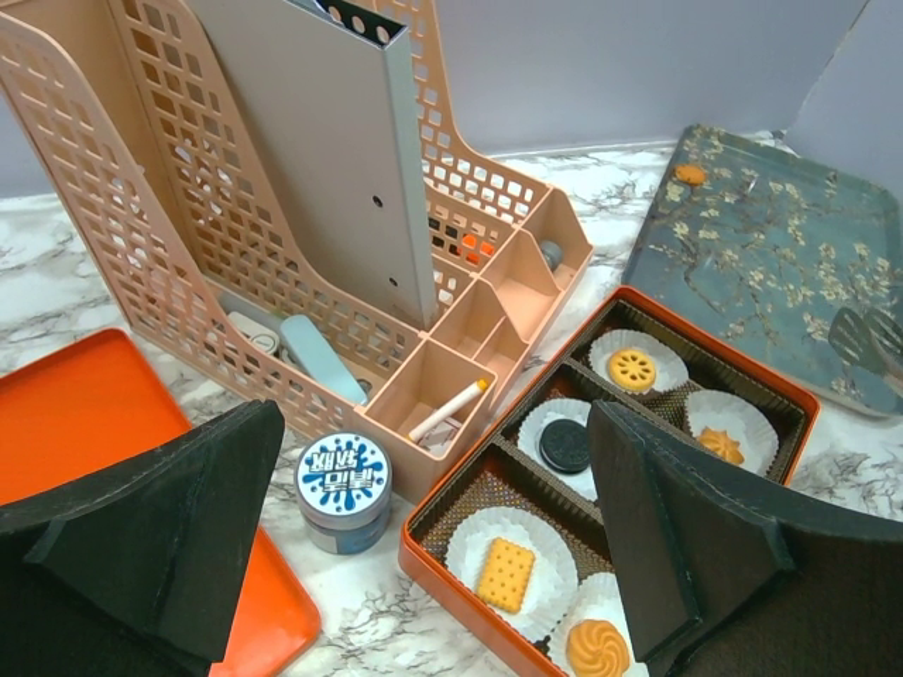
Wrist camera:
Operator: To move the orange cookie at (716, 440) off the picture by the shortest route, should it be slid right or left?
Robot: right
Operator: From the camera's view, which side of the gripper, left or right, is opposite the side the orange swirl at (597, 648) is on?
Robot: left
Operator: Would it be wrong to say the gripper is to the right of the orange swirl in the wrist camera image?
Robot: yes
